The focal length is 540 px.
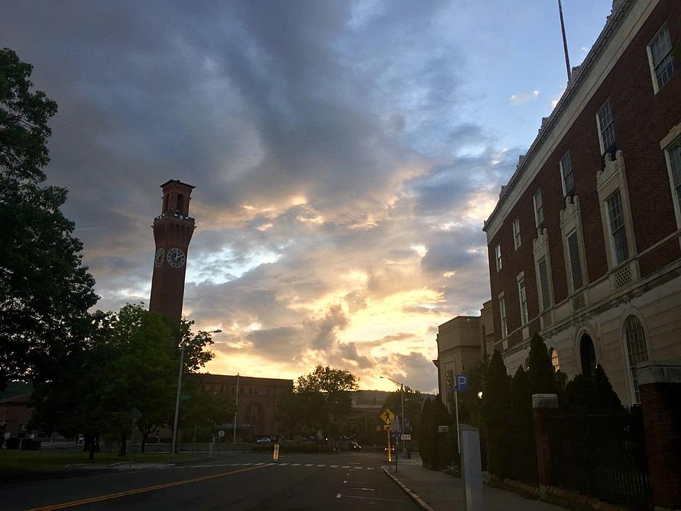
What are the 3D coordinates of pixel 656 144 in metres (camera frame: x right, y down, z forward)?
(10.66, -3.73, 18.30)

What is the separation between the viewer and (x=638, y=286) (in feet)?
62.4

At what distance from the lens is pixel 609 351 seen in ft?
70.3

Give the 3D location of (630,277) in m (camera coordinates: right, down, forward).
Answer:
(10.63, 0.79, 19.86)

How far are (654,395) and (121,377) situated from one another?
4261cm

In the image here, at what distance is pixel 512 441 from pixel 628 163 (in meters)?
11.0

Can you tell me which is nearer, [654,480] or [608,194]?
[654,480]

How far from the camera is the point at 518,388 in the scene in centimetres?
1838

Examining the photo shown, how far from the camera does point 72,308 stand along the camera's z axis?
28844 mm

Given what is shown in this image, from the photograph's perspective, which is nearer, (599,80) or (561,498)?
(561,498)

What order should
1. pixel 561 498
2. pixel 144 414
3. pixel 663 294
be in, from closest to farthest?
pixel 561 498 → pixel 663 294 → pixel 144 414

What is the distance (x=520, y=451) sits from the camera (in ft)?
61.8

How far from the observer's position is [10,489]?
17578 mm

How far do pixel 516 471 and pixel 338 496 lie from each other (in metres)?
6.54

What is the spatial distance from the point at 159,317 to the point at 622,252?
42.2 metres

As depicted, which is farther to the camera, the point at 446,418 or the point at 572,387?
the point at 446,418

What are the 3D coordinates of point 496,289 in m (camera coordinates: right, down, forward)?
(11.10, 2.42, 38.56)

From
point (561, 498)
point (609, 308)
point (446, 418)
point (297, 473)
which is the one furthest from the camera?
point (446, 418)

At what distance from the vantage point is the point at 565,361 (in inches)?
1026

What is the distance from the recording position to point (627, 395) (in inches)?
780

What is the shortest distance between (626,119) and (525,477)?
44.1 feet

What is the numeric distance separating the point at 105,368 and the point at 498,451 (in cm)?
3219

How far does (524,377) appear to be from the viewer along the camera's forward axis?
717 inches
